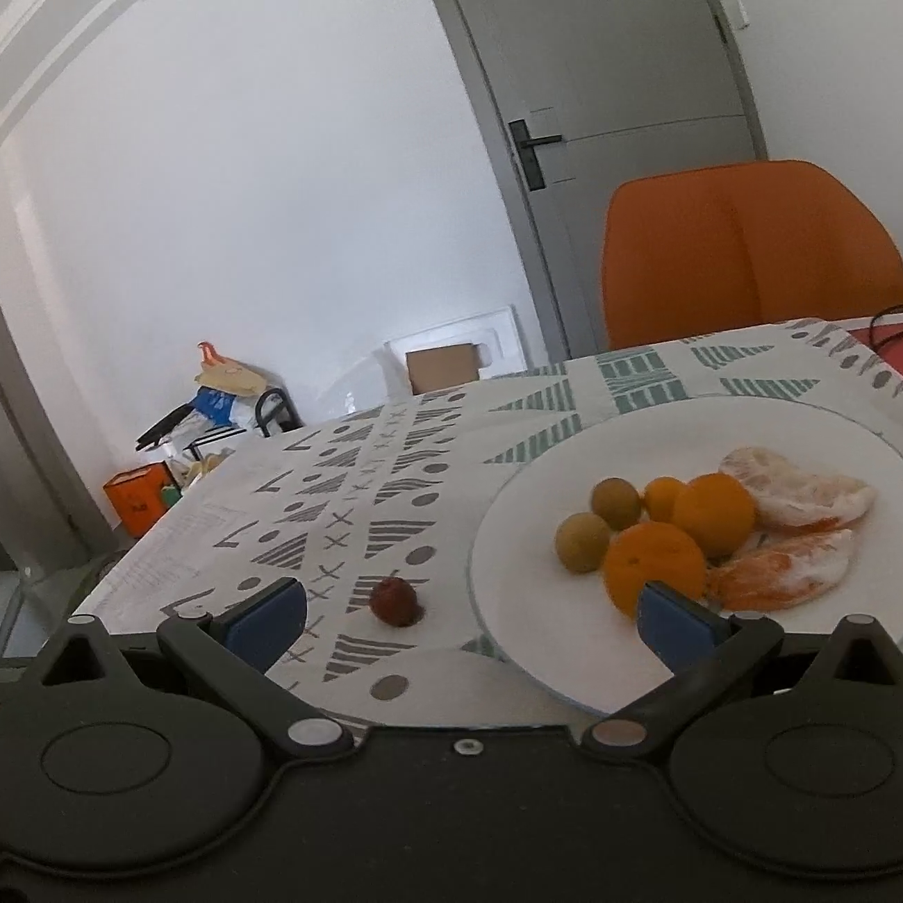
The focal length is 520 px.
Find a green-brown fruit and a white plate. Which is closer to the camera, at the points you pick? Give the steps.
Green-brown fruit: at (583, 537), depth ~ 23.6 cm
White plate: at (556, 622), depth ~ 20.6 cm
Depths: 20.6 < 23.6
Closer: white plate
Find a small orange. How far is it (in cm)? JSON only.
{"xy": [652, 550], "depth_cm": 19.1}
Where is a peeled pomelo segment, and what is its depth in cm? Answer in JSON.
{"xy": [799, 499], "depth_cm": 20.0}
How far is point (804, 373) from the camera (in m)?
0.34
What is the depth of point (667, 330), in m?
0.64
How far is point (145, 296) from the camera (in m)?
1.84
